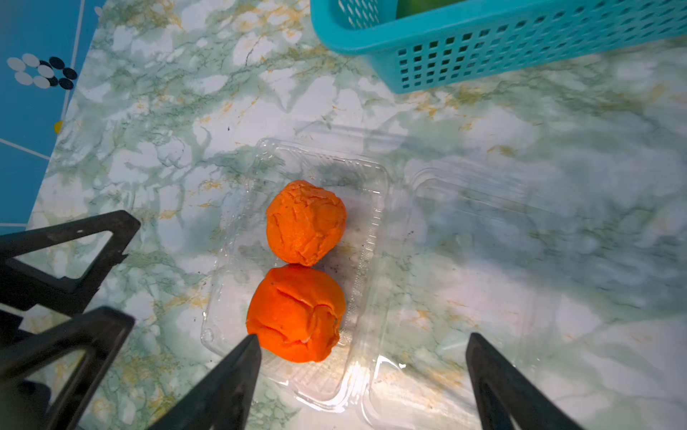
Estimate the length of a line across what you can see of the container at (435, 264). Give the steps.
Actual size ≈ 31.6 cm
Edge pixels: (221, 255), (553, 320)
Size in pixels = √((553 − 221)² + (320 − 255)²) = 338 px
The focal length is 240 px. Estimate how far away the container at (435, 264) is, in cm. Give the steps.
Depth = focal length × actual size / size in pixels = 240 × 31.6 / 338 = 22.4 cm
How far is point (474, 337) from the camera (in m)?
0.091
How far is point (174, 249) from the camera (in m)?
0.286
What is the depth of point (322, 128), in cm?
26.5
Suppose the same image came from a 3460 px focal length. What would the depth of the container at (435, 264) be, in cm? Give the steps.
Depth = focal length × actual size / size in pixels = 3460 × 31.6 / 338 = 323.5 cm
